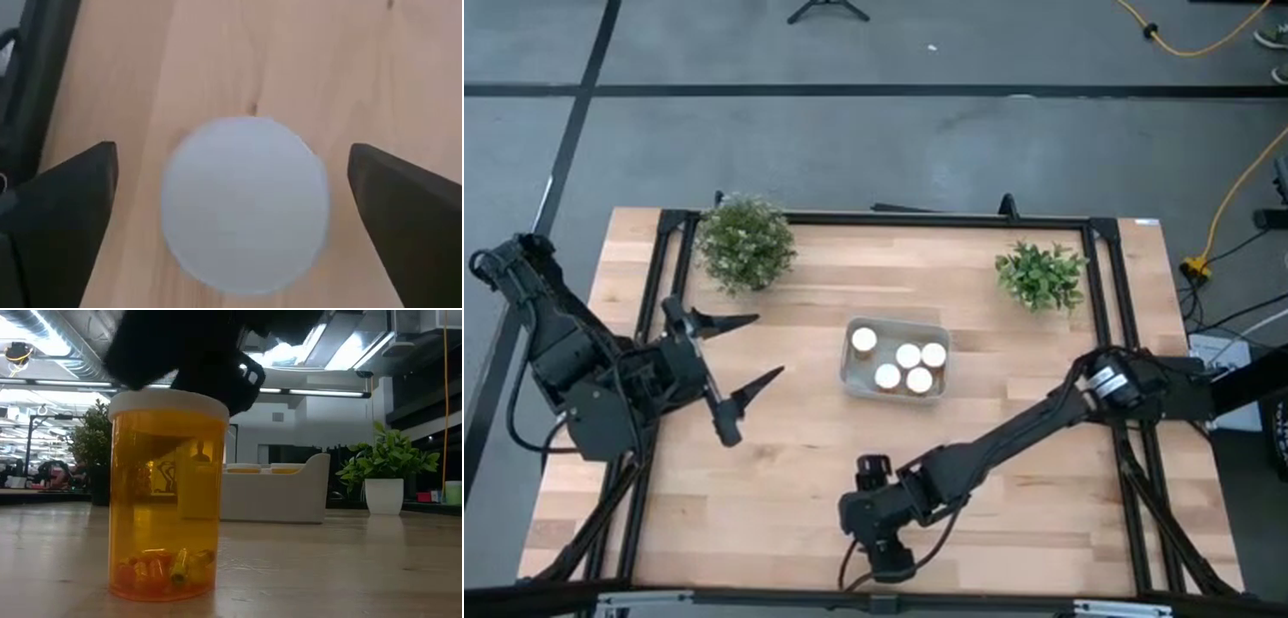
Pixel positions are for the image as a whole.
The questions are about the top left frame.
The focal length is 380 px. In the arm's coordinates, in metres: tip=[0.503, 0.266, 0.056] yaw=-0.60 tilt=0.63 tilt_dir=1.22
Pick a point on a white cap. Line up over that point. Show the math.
White cap: at (247, 203)
Going straight down, the gripper lands at: (234, 165)
Offset right in the picture ≈ 0.003 m
Offset up in the picture ≈ -0.010 m
Picture right, in the arm's axes = (cos(yaw), sin(yaw)) = (cos(-0.60), sin(-0.60)) = (0.825, -0.565)
Picture up, in the arm's axes = (-sin(yaw), cos(yaw)) = (0.565, 0.825)
Move = offset right × picture right + offset up × picture up = 0.003 × (0.825, -0.565) + (-0.010) × (0.565, 0.825) = (-0.003, -0.010) m
New position = tip + move = (0.503, 0.266) + (-0.003, -0.010) = (0.500, 0.256) m
Length of the move = √((-0.003)² + (-0.010)²) = 0.010 m
Lined up already (within 0.02 m)? 0.010 < 0.02, so yes
